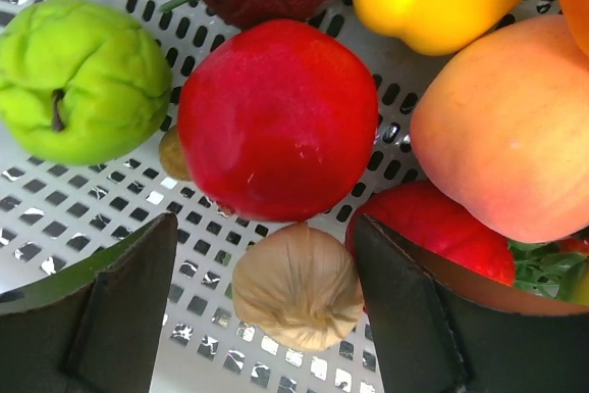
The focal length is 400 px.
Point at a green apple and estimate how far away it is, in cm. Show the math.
Position in the image: (83, 77)
Opposite edges: (63, 163), (95, 2)
Apparent size = sqrt((95 - 63)**2 + (163 - 2)**2) = 164 px
Actual size ~ 6.3 cm
Depth = focal length * actual size / apparent size = 400 * 6.3 / 164 = 15.4 cm
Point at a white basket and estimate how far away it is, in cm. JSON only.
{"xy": [18, 218], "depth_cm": 14.4}
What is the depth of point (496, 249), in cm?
13.7
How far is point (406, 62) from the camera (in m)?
0.181
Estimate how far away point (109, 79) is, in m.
0.143
